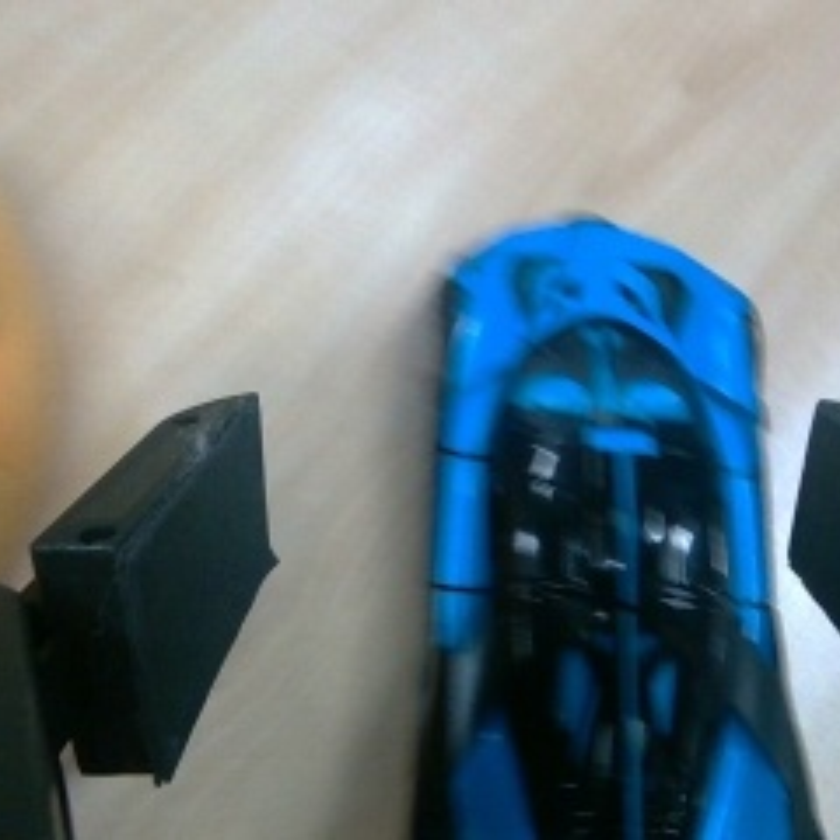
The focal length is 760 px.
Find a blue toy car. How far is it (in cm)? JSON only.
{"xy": [614, 733], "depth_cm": 13.0}
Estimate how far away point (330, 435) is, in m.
0.172
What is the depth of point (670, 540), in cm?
14.2
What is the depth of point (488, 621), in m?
0.138
